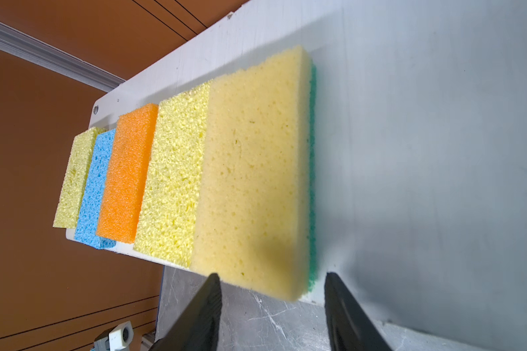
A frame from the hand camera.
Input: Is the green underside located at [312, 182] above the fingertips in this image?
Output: Yes.
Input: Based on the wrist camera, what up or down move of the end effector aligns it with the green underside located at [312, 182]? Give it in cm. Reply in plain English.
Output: You need 2.1 centimetres up.
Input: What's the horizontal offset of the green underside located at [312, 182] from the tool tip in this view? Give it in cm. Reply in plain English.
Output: Estimate: 2.3 centimetres to the right.
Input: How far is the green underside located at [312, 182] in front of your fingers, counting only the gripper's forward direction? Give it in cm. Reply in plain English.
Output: 4.0 centimetres or so.
